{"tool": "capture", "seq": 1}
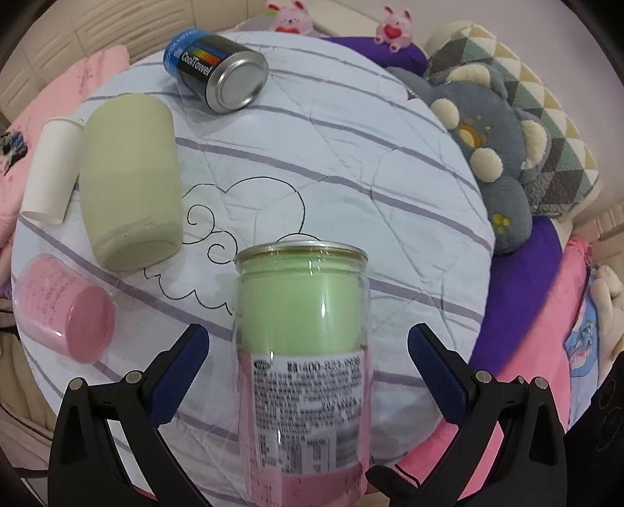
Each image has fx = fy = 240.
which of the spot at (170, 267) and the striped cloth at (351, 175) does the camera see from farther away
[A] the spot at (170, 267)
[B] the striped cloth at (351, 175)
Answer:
B
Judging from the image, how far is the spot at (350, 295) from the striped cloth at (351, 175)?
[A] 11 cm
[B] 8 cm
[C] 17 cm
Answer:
A
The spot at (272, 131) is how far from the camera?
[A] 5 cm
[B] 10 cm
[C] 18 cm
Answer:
C
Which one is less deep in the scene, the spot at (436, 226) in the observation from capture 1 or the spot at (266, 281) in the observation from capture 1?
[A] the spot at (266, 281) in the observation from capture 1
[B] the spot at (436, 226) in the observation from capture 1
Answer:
A
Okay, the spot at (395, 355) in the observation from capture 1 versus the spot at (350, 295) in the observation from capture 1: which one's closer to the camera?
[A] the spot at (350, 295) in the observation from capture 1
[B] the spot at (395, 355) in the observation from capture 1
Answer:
A
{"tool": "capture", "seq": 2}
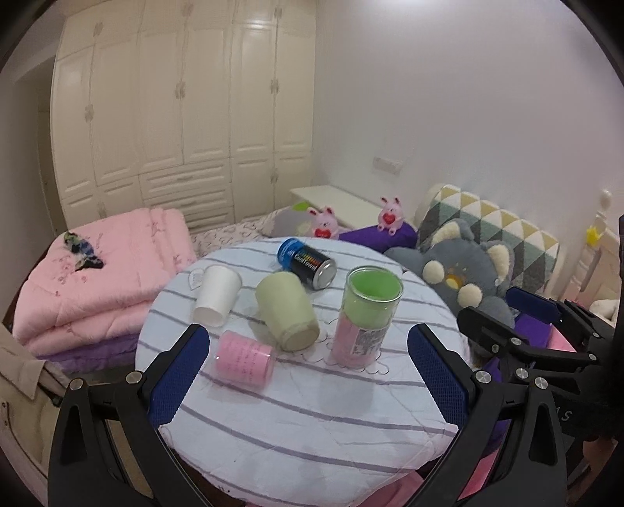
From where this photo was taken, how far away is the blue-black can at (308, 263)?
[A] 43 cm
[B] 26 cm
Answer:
A
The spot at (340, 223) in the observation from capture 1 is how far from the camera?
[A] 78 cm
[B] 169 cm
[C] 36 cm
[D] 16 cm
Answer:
D
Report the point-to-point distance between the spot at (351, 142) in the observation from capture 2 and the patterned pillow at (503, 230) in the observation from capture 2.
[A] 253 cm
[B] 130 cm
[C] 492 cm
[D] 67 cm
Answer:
B
